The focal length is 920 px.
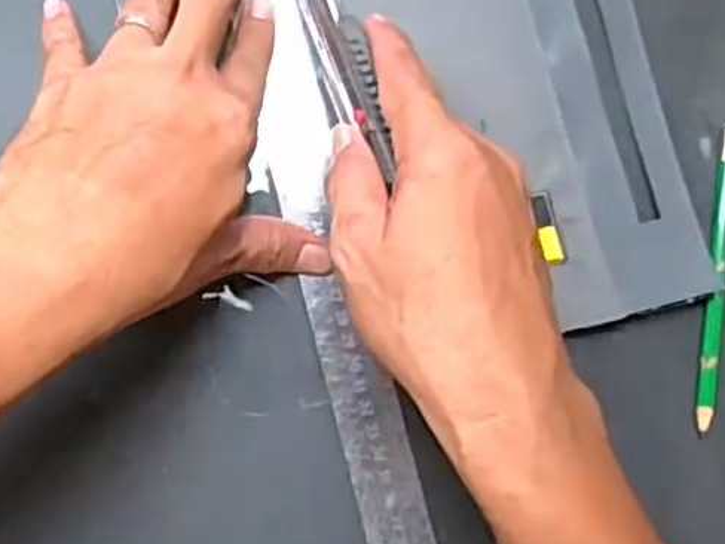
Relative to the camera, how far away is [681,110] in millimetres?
417

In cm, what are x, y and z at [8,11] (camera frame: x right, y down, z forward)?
(-14.9, -10.9, 37.9)

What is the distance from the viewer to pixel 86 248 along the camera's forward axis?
0.913 feet

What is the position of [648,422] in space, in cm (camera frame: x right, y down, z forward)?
(12.6, 6.7, 41.0)

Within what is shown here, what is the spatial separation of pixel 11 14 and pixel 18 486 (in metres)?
0.199

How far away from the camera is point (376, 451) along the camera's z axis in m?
0.389

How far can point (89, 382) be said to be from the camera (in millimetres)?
384

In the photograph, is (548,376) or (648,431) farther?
(648,431)

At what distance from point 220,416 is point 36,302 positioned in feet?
0.439

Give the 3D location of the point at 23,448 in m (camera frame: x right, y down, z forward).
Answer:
(-0.144, 0.075, 0.382)

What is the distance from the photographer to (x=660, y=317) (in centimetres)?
41.2

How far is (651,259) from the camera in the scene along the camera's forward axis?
40.5 centimetres

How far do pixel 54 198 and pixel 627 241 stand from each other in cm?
24.5

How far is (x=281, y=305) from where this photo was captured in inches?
15.24

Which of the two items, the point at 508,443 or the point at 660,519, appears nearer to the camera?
the point at 508,443

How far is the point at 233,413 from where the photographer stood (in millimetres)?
385

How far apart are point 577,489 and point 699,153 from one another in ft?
0.622

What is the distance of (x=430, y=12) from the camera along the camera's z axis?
407 millimetres

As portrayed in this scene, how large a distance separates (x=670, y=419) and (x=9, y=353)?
0.284m

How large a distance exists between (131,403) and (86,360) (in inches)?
1.03
